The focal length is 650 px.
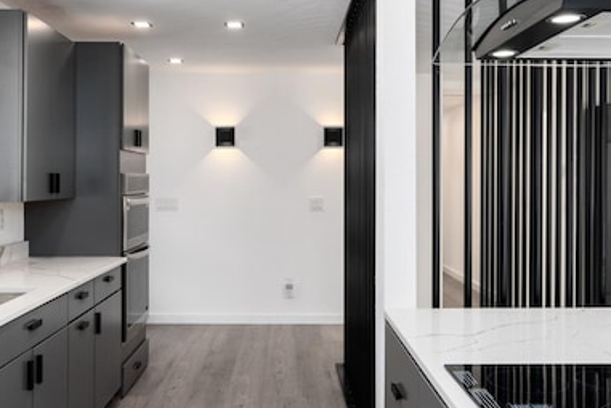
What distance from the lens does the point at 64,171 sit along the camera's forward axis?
3914 mm

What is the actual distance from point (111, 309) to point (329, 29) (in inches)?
94.9

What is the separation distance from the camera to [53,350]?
2.88m

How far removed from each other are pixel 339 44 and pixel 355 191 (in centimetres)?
169

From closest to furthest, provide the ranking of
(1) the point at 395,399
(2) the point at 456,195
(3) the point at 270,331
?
(1) the point at 395,399 → (3) the point at 270,331 → (2) the point at 456,195

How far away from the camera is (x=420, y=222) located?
21.0 feet

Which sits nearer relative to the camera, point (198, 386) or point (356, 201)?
point (356, 201)

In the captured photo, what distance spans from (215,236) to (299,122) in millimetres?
1368

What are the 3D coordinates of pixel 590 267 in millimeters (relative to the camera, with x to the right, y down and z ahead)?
(1154, 256, 2691)

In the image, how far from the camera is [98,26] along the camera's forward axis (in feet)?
14.7

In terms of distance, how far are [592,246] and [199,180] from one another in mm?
4206

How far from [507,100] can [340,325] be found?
3957 millimetres

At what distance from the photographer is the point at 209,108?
6212 millimetres

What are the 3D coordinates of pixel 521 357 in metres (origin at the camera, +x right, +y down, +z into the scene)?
(0.58, 0.41, 1.79)

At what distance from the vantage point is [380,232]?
258 centimetres

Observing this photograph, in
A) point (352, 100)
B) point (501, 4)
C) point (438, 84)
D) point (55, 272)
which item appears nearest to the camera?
point (501, 4)

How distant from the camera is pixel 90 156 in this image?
4100 mm

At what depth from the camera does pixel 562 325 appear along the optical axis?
7.30 feet

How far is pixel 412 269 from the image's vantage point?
2.53m

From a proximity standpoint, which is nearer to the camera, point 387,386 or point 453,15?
point 387,386

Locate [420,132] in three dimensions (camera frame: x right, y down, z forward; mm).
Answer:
(1130, -704, 6432)

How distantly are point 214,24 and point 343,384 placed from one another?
260 cm

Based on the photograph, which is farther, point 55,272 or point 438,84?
point 55,272
